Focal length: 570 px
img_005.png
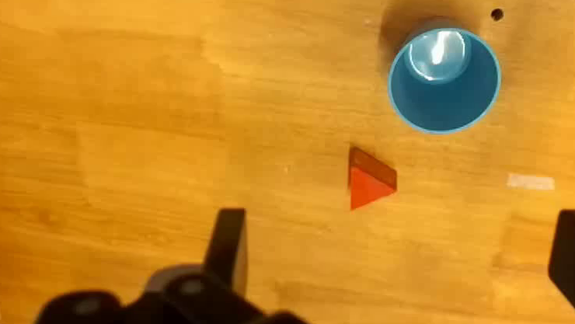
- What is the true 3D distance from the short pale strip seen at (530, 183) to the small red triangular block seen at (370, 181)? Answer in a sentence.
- A straight line from the short pale strip seen at (530, 183) to the small red triangular block seen at (370, 181) would be 14.9 cm long.
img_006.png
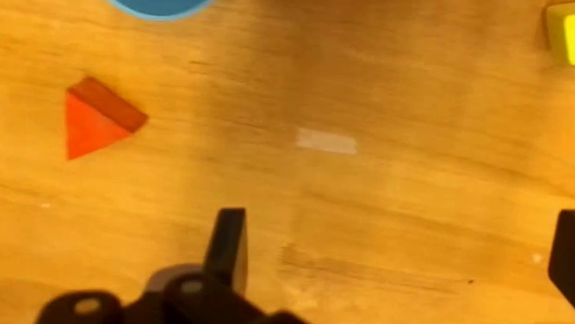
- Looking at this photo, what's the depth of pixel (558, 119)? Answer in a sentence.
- The z-distance from the camera to pixel (558, 119) is 37.5 cm.
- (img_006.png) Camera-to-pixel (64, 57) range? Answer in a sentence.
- The estimated depth of pixel (64, 57) from the camera is 39.0 cm.
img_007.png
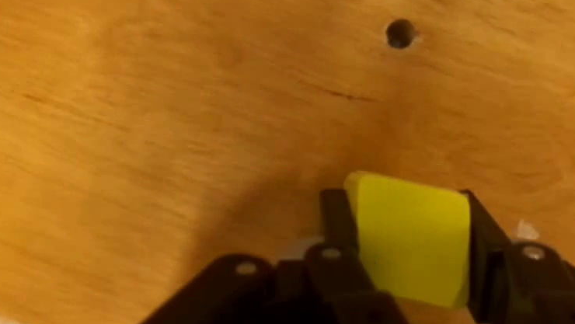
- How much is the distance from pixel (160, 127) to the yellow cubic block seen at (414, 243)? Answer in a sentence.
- The estimated distance from the yellow cubic block seen at (414, 243) to pixel (160, 127) is 9.2 cm.
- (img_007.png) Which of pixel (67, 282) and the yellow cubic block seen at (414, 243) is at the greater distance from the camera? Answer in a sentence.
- Checking pixel (67, 282) against the yellow cubic block seen at (414, 243), the farther from the camera turns out to be pixel (67, 282).
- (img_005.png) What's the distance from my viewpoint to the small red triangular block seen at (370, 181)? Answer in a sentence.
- The picture puts the small red triangular block seen at (370, 181) at a depth of 50.4 cm.
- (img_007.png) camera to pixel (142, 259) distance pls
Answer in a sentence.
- The distance from the camera to pixel (142, 259) is 18.7 cm.
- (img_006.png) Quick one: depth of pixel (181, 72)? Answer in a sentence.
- Pixel (181, 72) has a depth from the camera of 38.7 cm.
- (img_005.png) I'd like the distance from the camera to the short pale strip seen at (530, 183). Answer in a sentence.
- The estimated depth of the short pale strip seen at (530, 183) from the camera is 51.6 cm.
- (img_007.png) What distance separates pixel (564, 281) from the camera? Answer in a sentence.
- Relative to the camera, pixel (564, 281) sits at a depth of 11.4 cm.
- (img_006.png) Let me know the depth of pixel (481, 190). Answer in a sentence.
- Along the camera's viewing axis, pixel (481, 190) is 39.6 cm out.
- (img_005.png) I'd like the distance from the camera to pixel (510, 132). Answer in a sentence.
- In camera coordinates, pixel (510, 132) has a depth of 50.1 cm.
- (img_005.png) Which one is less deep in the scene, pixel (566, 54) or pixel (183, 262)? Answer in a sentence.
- In the depth comparison of pixel (566, 54) and pixel (183, 262), the closer one is pixel (566, 54).
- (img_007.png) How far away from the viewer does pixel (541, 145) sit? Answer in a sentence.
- Pixel (541, 145) appears at a camera distance of 18.4 cm.
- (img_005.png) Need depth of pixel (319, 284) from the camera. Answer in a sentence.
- Along the camera's viewing axis, pixel (319, 284) is 60.8 cm out.
